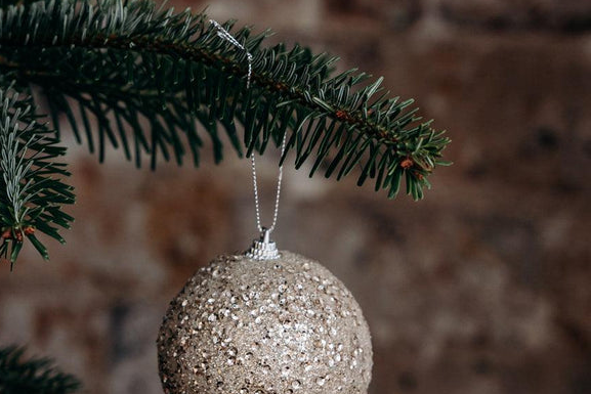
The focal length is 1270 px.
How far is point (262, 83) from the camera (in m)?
0.35
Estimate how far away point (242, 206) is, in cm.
82.4
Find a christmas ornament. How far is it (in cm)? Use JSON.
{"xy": [264, 352], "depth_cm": 37.3}
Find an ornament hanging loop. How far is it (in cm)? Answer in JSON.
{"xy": [265, 232], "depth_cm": 41.2}
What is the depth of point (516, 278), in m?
0.78
